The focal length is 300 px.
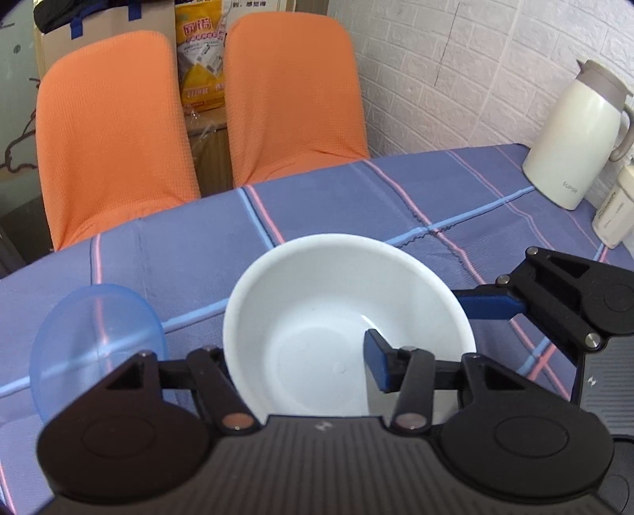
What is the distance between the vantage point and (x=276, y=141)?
0.681 meters

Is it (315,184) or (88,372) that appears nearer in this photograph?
(88,372)

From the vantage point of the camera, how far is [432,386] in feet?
0.242

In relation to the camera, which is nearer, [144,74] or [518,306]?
[518,306]

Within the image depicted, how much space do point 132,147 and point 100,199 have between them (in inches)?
5.70

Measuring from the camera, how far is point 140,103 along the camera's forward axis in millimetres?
436

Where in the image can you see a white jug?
[575, 135]

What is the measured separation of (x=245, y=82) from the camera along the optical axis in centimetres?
55.4

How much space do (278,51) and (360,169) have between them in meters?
0.479

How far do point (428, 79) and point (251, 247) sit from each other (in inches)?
28.40

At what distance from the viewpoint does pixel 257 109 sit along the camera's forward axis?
604 millimetres

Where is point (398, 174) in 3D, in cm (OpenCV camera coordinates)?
(8.4, -10.4, 32.9)

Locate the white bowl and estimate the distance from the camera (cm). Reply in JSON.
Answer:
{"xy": [317, 317], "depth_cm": 15.1}

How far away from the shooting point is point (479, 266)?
0.843 ft

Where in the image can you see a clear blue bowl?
(95, 337)

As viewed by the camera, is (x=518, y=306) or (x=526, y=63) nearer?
(x=518, y=306)

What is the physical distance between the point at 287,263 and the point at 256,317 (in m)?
0.028

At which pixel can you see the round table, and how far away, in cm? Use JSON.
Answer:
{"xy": [337, 206], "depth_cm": 27.8}

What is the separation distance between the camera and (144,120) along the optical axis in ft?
1.499

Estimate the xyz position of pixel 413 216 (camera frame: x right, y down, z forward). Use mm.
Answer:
(87, -47, 286)

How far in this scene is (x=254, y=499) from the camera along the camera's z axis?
3.7 centimetres
